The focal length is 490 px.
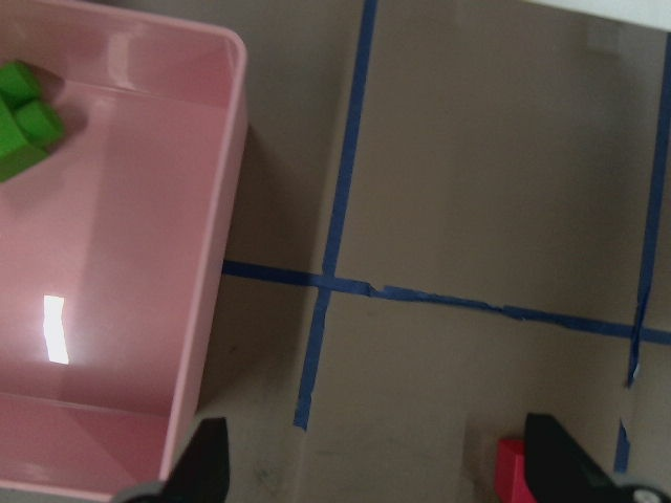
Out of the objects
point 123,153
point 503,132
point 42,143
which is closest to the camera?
point 42,143

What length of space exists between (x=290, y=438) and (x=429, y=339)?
0.120m

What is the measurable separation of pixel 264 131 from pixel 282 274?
10.4 centimetres

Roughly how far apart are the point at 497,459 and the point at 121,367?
27.2cm

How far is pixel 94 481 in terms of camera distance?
0.245 metres

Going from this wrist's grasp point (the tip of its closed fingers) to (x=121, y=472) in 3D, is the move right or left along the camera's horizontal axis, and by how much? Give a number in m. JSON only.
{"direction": "left", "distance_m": 0.127}

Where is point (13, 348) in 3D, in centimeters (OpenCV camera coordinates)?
(-22.1, 6.6, 33.0)

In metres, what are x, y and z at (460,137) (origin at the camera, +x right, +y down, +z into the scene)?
(0.091, -0.084, 0.361)

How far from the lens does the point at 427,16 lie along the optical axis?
0.365 metres

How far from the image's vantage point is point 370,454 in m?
0.345

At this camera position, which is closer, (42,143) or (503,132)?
(42,143)

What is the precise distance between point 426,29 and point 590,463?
33.0 centimetres

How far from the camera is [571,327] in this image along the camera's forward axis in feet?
1.180

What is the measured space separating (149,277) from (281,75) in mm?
172

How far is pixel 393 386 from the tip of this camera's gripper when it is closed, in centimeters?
19.5

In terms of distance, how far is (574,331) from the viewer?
0.360m

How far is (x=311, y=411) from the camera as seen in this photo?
1.128 feet

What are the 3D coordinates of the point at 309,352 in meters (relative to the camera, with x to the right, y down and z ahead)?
(-0.020, 0.072, 0.346)

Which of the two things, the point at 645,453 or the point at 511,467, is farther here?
the point at 645,453

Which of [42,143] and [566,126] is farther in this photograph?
[566,126]

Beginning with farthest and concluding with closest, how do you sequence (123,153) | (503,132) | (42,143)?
(503,132)
(123,153)
(42,143)

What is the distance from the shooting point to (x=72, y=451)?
0.275 m

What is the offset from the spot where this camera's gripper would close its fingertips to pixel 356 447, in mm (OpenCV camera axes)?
(2, 81, 185)

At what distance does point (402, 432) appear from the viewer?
34.8 centimetres

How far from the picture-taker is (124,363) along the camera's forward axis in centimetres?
33.5

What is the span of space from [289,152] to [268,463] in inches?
8.68

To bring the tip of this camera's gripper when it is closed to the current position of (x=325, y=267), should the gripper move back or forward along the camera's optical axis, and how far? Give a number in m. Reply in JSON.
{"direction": "forward", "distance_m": 0.189}
